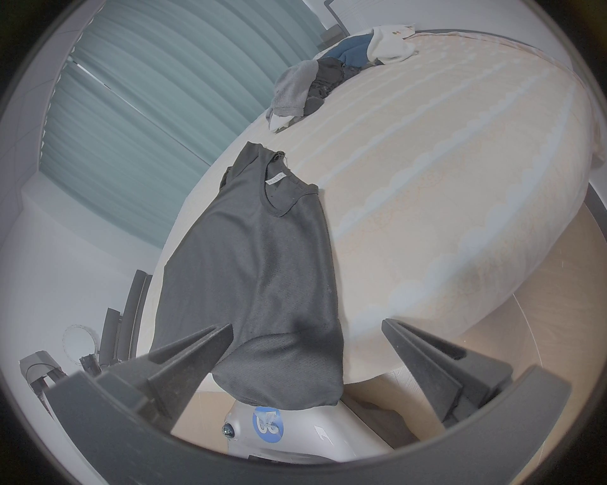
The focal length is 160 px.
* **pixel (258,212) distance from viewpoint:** 24.7 centimeters
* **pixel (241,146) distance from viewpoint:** 68.0 centimeters
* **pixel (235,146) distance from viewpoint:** 82.6 centimeters
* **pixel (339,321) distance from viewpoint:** 11.1 centimeters
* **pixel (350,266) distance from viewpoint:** 12.3 centimeters
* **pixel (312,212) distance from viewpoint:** 16.2 centimeters
